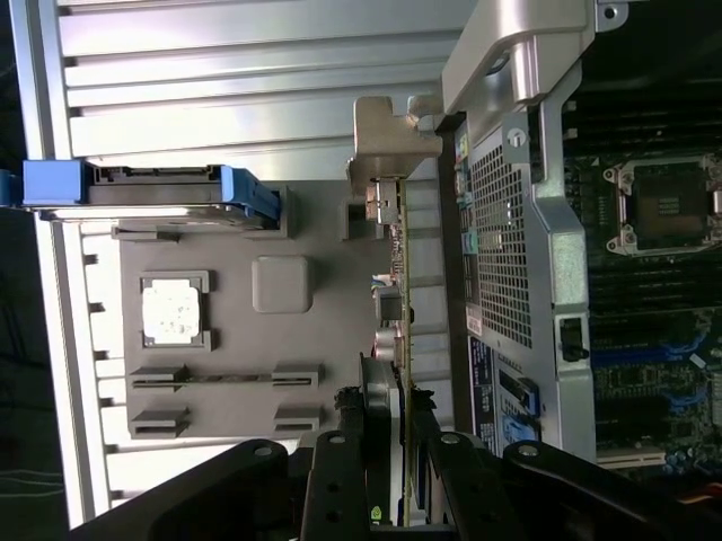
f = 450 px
the case wall at [508, 203] distance from lens	10 inches
the spot at pixel [366, 223] distance from lens	13 inches
the spot at pixel [423, 346] distance from lens	15 inches
